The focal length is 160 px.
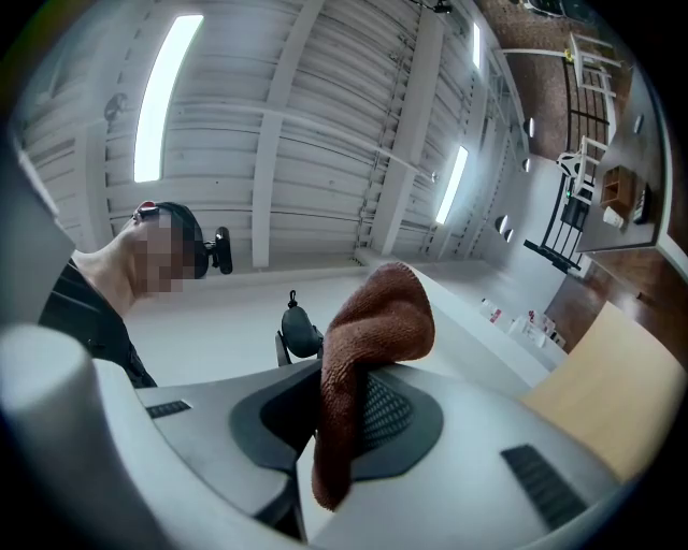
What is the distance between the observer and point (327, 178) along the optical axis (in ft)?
5.319

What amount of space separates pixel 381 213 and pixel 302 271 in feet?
4.268

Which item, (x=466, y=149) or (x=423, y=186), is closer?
(x=466, y=149)

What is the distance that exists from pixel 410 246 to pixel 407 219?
586mm

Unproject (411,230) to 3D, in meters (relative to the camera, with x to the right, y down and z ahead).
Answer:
(1.158, -0.773, 2.732)

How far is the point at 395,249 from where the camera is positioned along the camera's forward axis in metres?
2.773

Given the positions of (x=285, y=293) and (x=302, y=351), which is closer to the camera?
(x=302, y=351)

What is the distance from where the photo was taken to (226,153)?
103.1 centimetres

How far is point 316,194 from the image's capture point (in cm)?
166.1

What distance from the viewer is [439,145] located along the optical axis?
76.33 inches

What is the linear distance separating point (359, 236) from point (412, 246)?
1318 mm

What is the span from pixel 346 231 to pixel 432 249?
2.271 metres

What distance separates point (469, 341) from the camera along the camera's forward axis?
1122 millimetres

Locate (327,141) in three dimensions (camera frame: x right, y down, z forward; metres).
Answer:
(-0.198, -1.371, 1.394)

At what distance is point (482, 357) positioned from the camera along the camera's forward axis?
1.018 meters

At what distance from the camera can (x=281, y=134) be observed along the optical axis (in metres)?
1.168

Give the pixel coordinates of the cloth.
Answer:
(352, 342)
